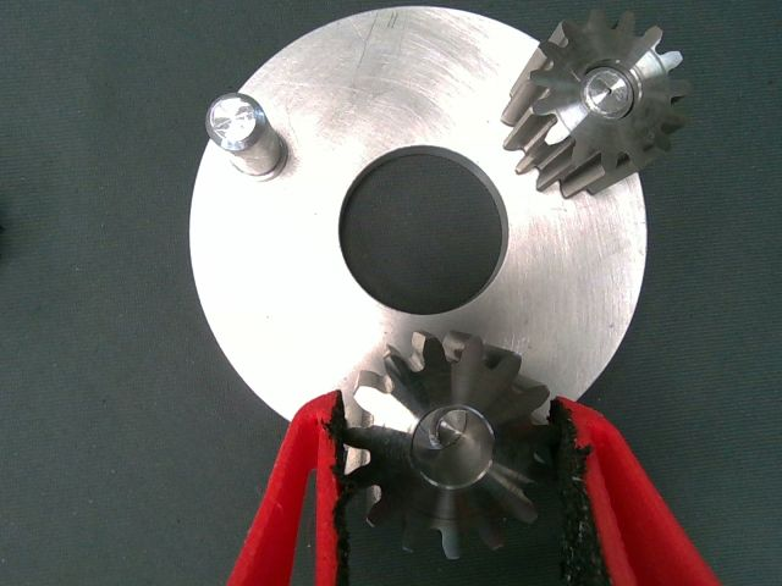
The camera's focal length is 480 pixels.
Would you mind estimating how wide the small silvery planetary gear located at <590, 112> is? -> About 4.1 centimeters
